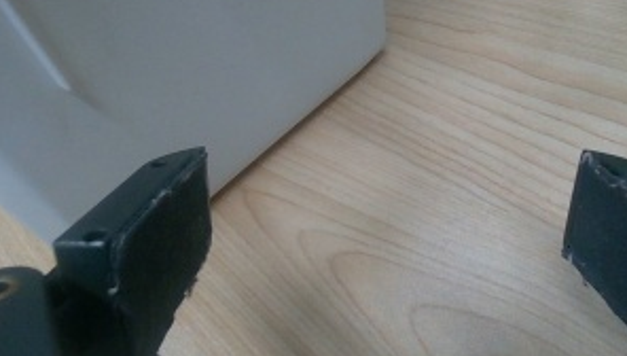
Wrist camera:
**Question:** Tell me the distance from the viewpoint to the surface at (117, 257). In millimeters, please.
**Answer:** 63 millimeters

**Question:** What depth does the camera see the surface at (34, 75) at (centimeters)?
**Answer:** 10.6 centimeters

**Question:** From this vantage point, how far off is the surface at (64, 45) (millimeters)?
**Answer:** 108 millimeters

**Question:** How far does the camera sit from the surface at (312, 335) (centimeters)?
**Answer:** 12.9 centimeters

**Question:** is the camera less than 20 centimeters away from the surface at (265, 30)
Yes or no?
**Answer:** Yes

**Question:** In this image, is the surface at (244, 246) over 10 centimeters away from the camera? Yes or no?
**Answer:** Yes

